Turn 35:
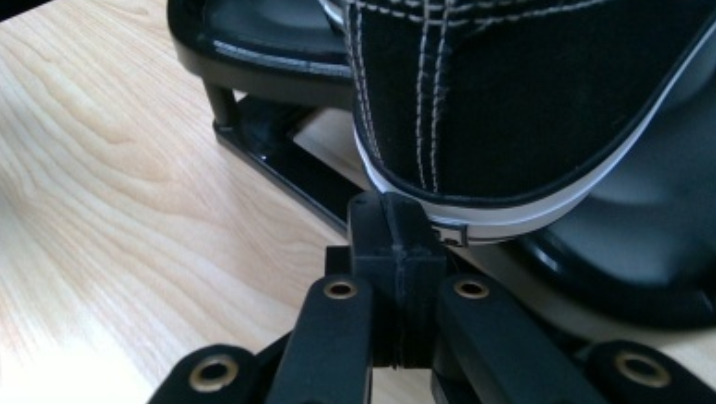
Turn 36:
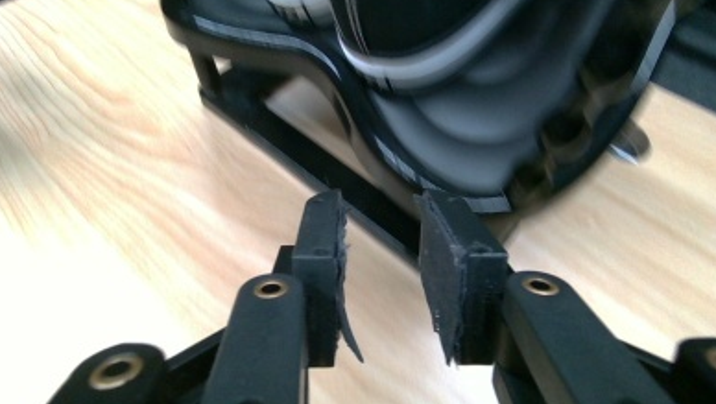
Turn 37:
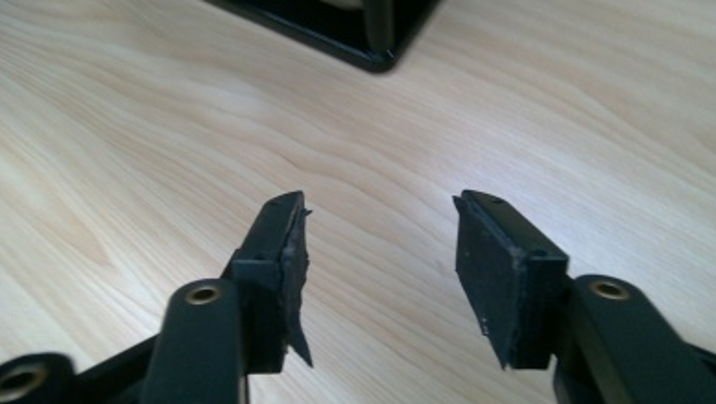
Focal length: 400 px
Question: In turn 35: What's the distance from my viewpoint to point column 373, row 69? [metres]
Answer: 0.096

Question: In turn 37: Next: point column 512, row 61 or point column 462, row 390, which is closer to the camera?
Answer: point column 462, row 390

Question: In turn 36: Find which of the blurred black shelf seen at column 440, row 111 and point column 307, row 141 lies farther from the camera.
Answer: point column 307, row 141

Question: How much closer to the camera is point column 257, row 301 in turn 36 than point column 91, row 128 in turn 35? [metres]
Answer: 0.225

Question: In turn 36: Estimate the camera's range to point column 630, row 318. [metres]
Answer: 0.255

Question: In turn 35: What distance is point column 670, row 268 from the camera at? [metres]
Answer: 0.124

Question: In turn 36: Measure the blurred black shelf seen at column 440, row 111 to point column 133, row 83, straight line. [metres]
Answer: 0.291

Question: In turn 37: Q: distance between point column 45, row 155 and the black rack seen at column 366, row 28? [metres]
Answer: 0.224

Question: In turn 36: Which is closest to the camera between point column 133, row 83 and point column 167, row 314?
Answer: point column 167, row 314

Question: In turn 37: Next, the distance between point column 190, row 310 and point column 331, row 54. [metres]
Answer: 0.223

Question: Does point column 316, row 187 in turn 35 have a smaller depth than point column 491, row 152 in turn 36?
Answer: No

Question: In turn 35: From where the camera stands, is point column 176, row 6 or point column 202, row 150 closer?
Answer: point column 176, row 6

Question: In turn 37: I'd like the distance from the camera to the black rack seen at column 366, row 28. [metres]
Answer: 0.229

